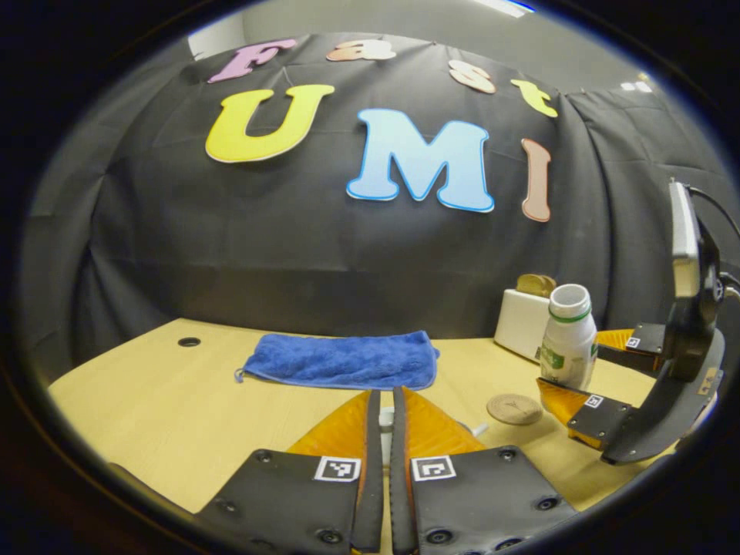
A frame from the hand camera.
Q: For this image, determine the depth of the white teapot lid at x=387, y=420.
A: 100 mm
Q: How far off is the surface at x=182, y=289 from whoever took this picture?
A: 516 mm
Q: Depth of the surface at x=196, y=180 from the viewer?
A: 464 mm
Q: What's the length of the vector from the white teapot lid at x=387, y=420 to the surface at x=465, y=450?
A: 44 mm
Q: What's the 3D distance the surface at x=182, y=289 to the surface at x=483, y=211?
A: 843 mm
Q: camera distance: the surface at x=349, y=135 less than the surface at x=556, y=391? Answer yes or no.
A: No
